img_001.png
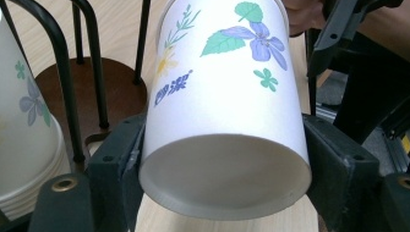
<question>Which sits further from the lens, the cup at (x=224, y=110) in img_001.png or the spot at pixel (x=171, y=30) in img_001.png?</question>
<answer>the spot at pixel (x=171, y=30) in img_001.png</answer>
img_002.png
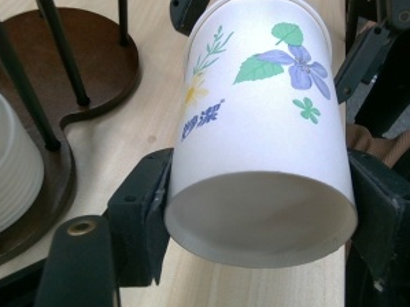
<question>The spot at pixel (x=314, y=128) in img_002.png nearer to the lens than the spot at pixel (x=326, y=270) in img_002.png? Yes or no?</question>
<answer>yes</answer>
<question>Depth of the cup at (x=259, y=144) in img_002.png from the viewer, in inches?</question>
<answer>2.4 in</answer>
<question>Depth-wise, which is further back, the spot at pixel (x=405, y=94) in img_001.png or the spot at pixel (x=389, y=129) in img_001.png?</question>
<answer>the spot at pixel (x=389, y=129) in img_001.png</answer>
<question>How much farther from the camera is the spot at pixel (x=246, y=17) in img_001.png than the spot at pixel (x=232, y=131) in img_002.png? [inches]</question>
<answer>0.8 in</answer>
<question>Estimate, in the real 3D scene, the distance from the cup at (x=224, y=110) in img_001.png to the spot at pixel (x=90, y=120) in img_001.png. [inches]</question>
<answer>7.7 in</answer>
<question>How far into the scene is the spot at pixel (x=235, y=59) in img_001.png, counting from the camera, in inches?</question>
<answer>2.8 in</answer>
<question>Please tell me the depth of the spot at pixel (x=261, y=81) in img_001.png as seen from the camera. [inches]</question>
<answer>2.7 in</answer>
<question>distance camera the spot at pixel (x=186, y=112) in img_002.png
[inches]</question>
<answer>3.2 in</answer>
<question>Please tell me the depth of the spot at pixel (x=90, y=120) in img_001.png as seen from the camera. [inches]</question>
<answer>8.9 in</answer>
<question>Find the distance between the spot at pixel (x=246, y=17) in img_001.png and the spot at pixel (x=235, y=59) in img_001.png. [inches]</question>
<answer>0.8 in</answer>
